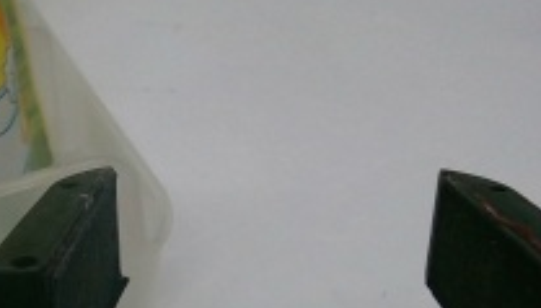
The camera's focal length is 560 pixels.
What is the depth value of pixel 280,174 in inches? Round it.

10 inches

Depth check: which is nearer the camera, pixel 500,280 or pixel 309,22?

Pixel 500,280

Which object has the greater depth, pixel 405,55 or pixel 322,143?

Pixel 405,55

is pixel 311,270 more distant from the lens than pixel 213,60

No

